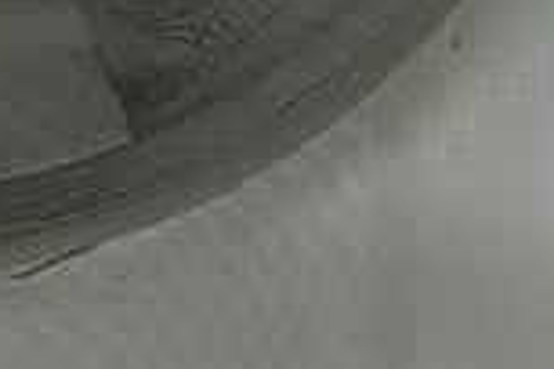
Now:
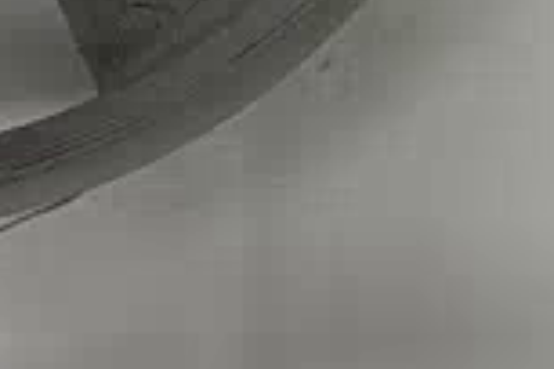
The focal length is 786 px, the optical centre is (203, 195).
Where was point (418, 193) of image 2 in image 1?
out of view
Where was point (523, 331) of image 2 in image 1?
out of view
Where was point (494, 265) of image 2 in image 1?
out of view
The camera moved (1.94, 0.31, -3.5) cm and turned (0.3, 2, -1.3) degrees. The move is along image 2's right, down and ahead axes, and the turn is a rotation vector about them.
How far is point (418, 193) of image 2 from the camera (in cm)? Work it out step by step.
Same point in image 1: out of view, so can't triangulate
Estimated depth ≈ 22.7 cm
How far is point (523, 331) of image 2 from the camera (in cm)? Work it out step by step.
Same point in image 1: out of view, so can't triangulate
Estimated depth ≈ 22.9 cm
